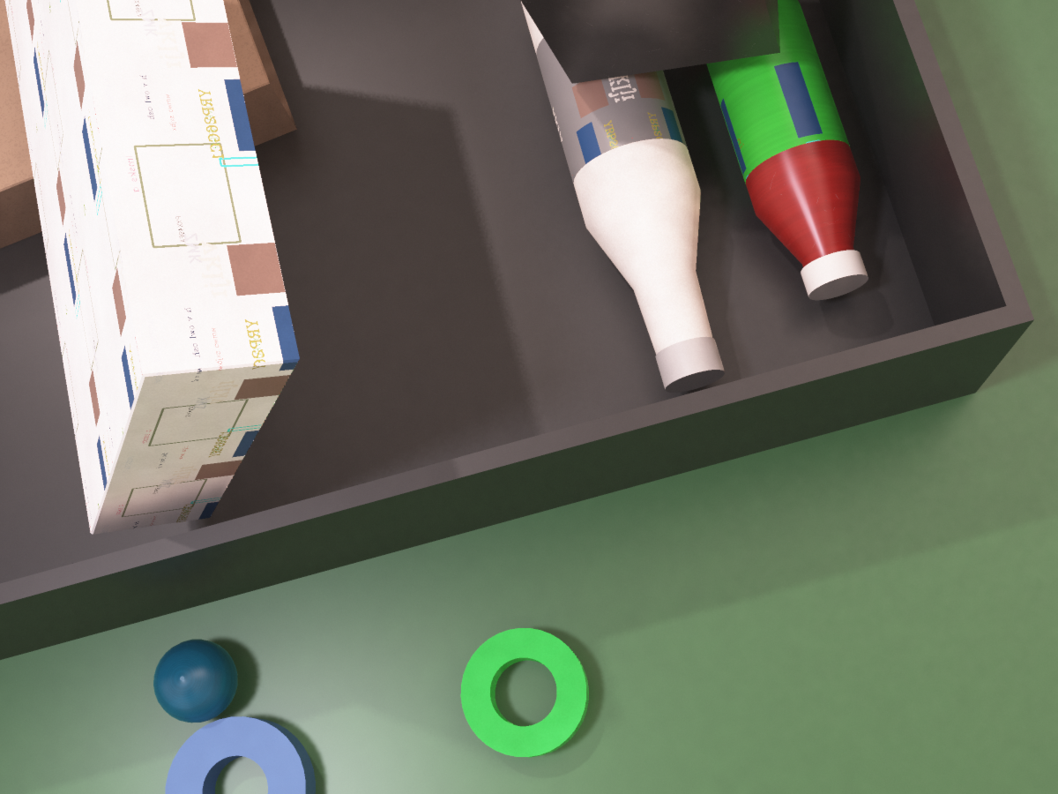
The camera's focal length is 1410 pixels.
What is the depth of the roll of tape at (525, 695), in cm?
65.0
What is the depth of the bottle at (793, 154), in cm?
69.7
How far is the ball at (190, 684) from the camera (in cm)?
64.7
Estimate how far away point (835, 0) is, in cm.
72.9
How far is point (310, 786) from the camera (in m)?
0.68
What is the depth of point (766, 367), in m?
0.71
